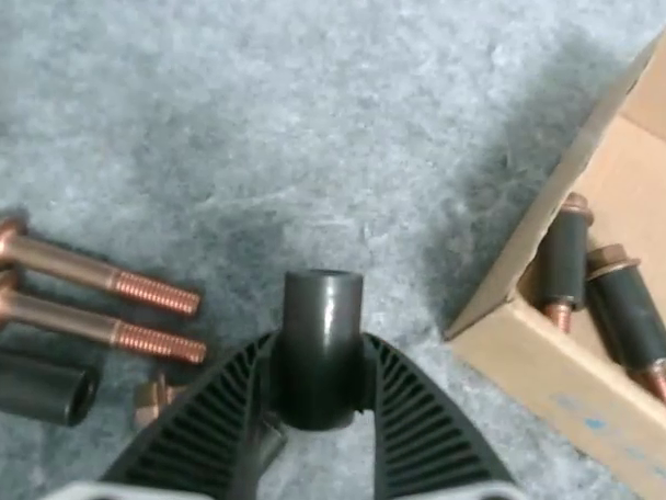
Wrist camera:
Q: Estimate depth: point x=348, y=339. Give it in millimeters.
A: approximately 117 millimeters
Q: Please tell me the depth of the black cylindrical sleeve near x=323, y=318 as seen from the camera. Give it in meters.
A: approximately 0.115 meters
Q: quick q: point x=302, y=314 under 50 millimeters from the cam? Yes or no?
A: no
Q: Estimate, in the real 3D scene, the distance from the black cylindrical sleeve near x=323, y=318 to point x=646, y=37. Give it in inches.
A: approximately 9.3 inches
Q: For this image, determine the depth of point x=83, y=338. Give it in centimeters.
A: approximately 15.4 centimeters
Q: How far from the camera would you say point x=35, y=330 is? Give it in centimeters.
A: approximately 15.9 centimeters
